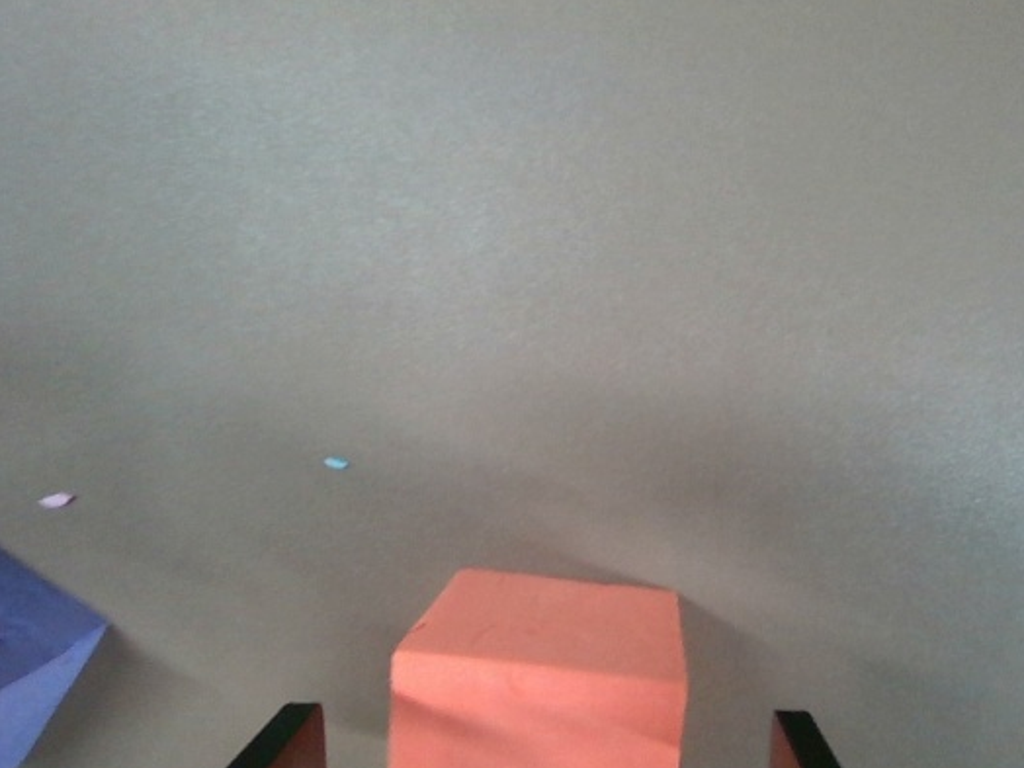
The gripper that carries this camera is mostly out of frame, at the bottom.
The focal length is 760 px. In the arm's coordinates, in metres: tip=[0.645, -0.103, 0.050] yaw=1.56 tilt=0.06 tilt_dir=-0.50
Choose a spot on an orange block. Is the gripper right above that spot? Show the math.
Orange block: at (534, 767)
Spot straight below the gripper: (548, 748)
Offset right in the image ≈ -0.003 m
Offset up in the image ≈ -0.002 m
Image right, in the arm's axes = (cos(yaw), sin(yaw)) = (cos(1.56), sin(1.56)) = (0.011, 1.000)
Image up, in the arm's axes = (-sin(yaw), cos(yaw)) = (-1.000, 0.011)
Move = offset right * image right + offset up * image up = -0.003 * (0.011, 1.000) + (-0.002) * (-1.000, 0.011) = (0.002, -0.003) m
Target = tip + move = (0.645, -0.103) + (0.002, -0.003) = (0.647, -0.106) m
Distance to move = sqrt(0.002^2 + (-0.003)^2) = 0.004 m
Lined up (within 0.02 m)? 0.004 < 0.02, so yes
